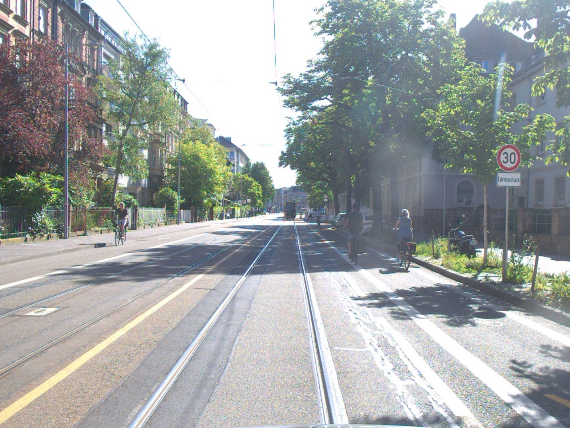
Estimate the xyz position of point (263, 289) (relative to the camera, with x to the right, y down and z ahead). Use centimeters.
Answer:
(-42, 141, 1142)

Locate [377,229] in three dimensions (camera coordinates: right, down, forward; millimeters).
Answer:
(5547, 857, 34153)

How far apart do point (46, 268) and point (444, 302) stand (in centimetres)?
1031

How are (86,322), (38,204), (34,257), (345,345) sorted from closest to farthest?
1. (345,345)
2. (86,322)
3. (34,257)
4. (38,204)

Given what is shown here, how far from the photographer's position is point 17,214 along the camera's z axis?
23123 mm

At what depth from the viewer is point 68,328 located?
753 cm

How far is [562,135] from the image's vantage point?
10.4 metres

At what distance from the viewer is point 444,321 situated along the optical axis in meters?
8.39

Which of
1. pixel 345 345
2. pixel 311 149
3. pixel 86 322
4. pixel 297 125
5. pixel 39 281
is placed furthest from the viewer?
pixel 311 149

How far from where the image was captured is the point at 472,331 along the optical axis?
7714 millimetres

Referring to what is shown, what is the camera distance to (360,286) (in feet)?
38.9

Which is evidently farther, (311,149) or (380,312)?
(311,149)

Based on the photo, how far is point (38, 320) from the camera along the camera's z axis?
8051 millimetres

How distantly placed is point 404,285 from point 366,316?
4.02 m

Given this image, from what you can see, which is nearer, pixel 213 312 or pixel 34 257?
pixel 213 312

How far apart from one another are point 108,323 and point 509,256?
1503 cm

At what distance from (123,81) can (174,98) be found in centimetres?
419

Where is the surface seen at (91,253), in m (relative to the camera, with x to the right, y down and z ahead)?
(-7.06, 1.35, 21.29)

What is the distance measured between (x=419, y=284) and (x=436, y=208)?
2480 centimetres

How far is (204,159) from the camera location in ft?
216

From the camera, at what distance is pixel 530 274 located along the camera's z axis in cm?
1377

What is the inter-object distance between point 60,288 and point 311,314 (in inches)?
215

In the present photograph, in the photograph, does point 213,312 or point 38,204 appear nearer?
point 213,312
